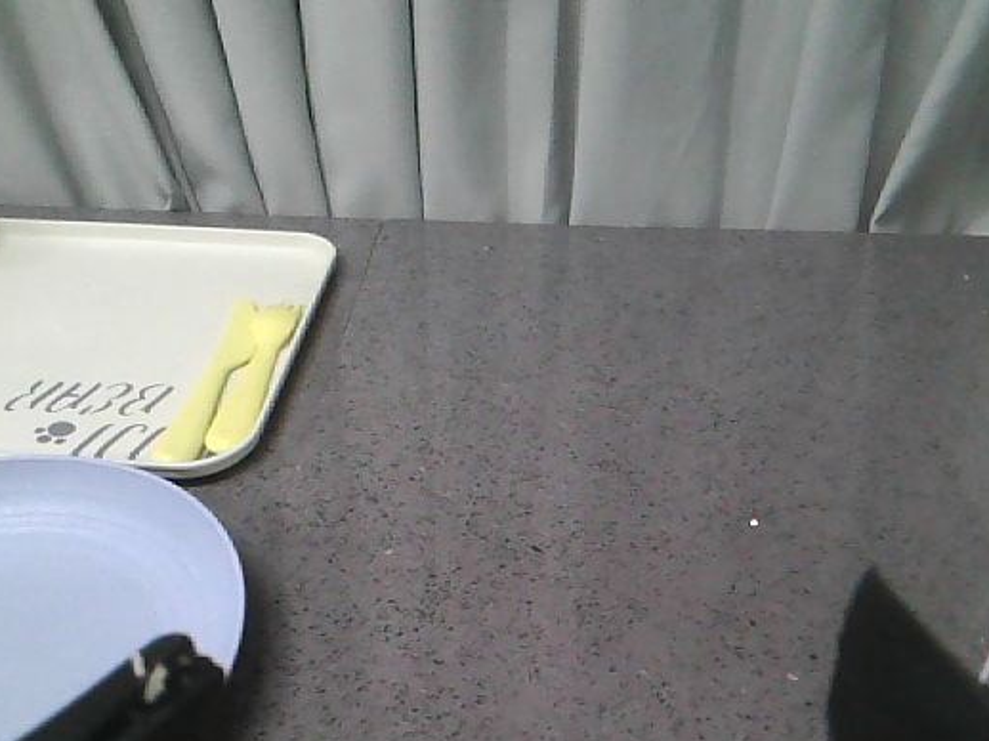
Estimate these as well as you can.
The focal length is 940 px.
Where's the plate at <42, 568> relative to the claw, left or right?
My answer: left.
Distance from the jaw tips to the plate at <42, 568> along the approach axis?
About 26.8 centimetres.
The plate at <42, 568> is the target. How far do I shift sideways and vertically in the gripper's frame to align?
Move the gripper 20.5 centimetres to the left and 12.8 centimetres down.
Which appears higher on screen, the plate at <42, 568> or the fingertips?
In the shot, the plate at <42, 568> appears higher than the fingertips.
